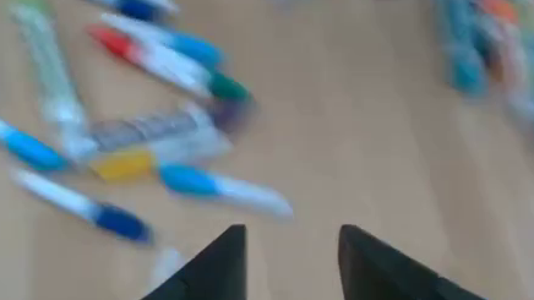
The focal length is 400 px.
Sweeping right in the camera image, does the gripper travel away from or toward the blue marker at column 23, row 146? away from
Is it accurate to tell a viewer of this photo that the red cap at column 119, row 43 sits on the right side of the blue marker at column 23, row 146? yes
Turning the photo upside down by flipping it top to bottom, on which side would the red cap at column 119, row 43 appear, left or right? left
